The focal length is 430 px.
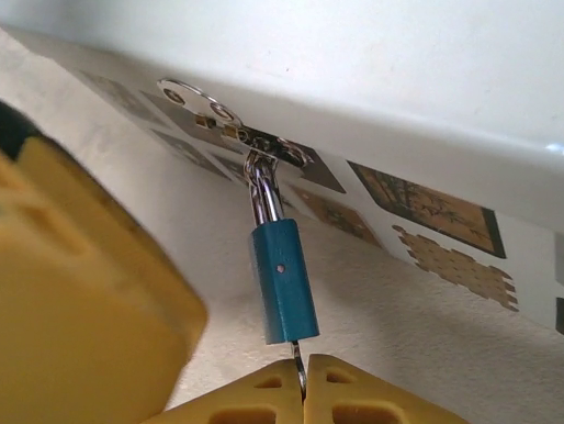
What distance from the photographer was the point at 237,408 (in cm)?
7.2

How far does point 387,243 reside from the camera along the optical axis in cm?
11.5

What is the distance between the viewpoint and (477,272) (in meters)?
0.092

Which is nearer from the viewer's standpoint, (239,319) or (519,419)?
(519,419)

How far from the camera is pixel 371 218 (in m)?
0.102

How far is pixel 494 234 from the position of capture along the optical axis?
0.069m

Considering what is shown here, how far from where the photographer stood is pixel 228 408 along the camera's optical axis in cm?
7.2

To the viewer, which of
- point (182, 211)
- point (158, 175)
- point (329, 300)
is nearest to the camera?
point (329, 300)

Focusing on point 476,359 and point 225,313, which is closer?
point 476,359

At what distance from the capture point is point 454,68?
2.09 inches

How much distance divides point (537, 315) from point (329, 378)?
0.051 meters

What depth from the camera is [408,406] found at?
2.70 inches

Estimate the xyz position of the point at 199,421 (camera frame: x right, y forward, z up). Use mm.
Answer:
(-13, 67, -33)

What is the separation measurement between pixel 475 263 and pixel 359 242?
0.048 metres

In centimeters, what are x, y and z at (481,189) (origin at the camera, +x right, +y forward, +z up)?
(2.8, 5.8, 0.3)

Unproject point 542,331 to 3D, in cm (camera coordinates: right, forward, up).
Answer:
(6.2, 9.7, -2.8)

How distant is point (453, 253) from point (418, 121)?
46mm

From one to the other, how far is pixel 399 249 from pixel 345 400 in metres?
0.051

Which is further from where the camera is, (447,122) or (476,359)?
(476,359)

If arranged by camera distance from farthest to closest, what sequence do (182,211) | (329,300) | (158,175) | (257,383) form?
(158,175) → (182,211) → (329,300) → (257,383)

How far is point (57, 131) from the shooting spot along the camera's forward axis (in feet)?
0.931

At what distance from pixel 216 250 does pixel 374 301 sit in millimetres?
67

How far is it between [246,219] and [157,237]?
45mm
